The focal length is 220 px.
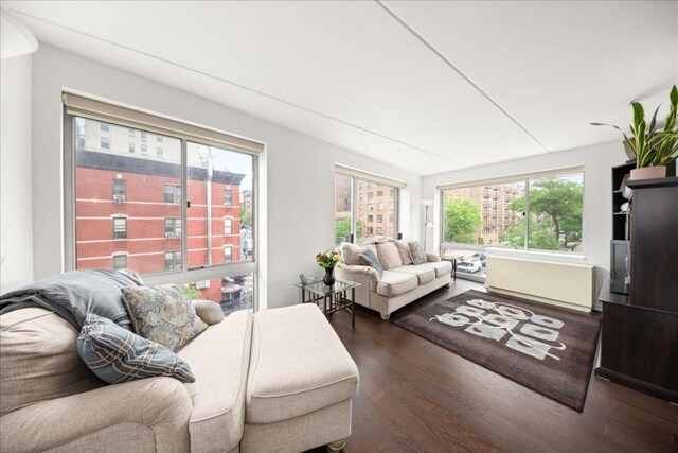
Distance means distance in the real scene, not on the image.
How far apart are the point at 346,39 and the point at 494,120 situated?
197 centimetres

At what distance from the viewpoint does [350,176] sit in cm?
385

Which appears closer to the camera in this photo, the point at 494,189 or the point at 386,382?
the point at 386,382

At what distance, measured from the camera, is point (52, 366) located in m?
0.81

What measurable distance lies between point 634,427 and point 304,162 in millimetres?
3460

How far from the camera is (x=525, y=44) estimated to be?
1.41 m

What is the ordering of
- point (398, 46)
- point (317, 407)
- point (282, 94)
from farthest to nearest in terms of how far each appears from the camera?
point (282, 94)
point (398, 46)
point (317, 407)

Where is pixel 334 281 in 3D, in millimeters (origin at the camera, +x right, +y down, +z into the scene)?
(-58, 671, 2723)

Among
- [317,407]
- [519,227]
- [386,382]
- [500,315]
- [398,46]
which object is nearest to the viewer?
[317,407]

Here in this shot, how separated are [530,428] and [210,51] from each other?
3.16m

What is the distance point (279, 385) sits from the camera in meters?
1.06

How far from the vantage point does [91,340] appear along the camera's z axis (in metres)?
0.84

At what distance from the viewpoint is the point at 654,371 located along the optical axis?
159cm

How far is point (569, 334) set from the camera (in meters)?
2.41

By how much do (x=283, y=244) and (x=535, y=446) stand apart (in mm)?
2571

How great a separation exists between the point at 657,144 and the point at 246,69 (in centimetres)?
332

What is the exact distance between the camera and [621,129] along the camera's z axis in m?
2.48

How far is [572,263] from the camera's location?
3398 mm

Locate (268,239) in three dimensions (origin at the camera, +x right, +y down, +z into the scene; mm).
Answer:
(-839, 151, 2664)

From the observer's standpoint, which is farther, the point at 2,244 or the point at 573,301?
the point at 573,301

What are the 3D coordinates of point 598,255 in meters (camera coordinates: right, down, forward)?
(3.73, 0.41, 3.22)

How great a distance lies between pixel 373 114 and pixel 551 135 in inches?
93.9

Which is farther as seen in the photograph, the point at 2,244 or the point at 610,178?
the point at 610,178
